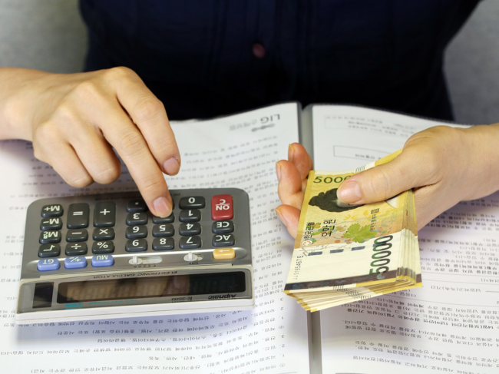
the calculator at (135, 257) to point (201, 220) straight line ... 4.9 centimetres
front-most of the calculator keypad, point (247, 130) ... the calculator keypad
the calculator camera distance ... 42.7 centimetres
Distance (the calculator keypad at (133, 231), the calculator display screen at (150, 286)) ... 4.2 centimetres
